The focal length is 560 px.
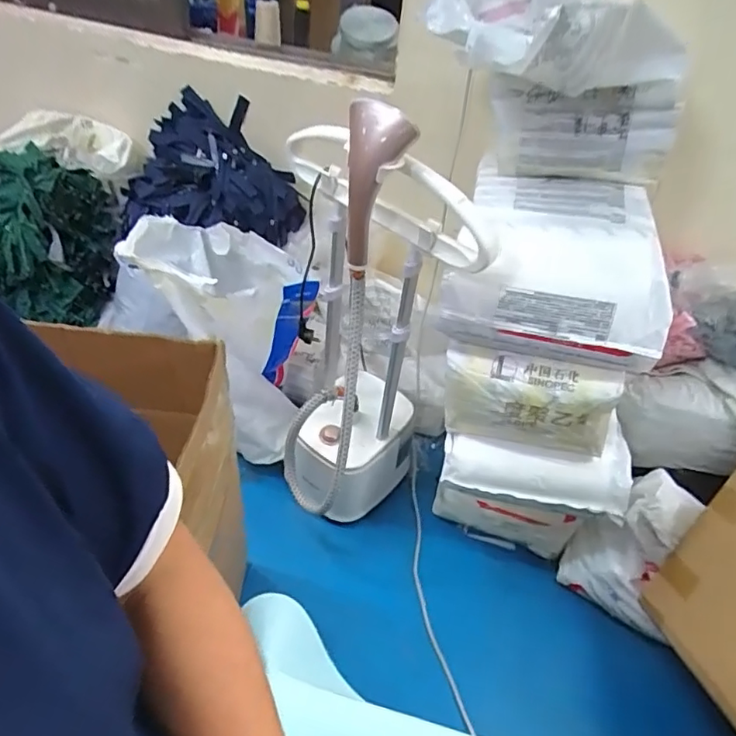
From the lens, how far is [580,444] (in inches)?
42.69

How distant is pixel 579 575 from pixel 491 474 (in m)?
0.355

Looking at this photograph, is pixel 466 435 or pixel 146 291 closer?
pixel 466 435

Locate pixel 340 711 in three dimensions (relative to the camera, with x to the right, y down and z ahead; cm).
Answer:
(-2.3, 28.2, 45.6)

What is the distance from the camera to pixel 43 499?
8.93 inches

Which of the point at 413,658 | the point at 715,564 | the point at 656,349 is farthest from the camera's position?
the point at 413,658

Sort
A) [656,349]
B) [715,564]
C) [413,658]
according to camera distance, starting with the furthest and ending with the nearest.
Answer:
[413,658] > [715,564] > [656,349]

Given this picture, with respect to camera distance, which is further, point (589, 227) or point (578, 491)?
point (578, 491)

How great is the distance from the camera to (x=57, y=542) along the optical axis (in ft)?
0.759

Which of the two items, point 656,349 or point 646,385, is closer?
point 656,349

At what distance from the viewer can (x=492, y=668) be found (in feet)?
3.901

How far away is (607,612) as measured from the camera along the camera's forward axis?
4.053ft

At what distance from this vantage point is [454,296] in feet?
3.136

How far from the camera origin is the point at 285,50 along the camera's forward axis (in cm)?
122.8

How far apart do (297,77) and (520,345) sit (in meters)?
0.742

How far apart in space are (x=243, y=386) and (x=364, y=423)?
297 mm

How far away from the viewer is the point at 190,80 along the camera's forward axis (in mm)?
1235

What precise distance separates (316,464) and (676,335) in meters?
0.829

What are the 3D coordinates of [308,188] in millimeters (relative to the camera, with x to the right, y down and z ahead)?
(-145, -437, 1352)

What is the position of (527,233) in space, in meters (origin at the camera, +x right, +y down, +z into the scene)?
(0.262, -0.220, 0.911)

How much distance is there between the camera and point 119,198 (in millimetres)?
1399

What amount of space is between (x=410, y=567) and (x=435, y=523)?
15.5 centimetres

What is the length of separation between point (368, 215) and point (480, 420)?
0.441 meters
